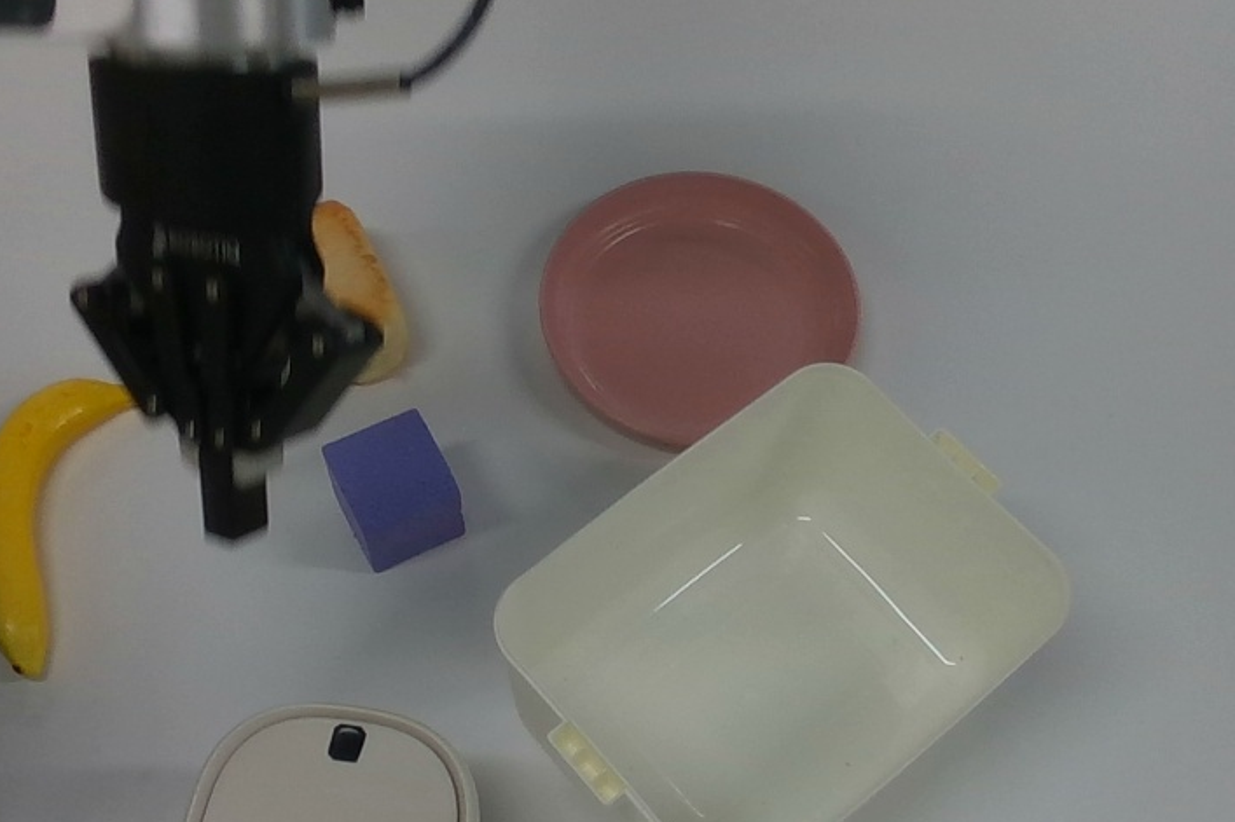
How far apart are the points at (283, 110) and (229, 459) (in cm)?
13.0
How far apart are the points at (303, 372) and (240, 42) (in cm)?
10.7
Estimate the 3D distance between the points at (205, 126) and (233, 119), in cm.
0.9
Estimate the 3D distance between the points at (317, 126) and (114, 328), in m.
0.11
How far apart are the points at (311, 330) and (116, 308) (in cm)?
8.5
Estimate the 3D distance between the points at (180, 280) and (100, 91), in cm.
6.9
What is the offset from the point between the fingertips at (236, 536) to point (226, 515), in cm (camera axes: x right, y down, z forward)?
0.0, -0.8, -1.6
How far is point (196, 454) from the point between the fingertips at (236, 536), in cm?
3.5
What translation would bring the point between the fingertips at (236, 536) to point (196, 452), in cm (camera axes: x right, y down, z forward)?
-1.2, -3.1, -1.3
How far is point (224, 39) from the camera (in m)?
0.49
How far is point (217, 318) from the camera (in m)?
0.53
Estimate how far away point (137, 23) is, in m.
0.48
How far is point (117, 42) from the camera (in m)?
0.50
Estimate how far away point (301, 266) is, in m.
0.53
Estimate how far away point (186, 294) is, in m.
0.55
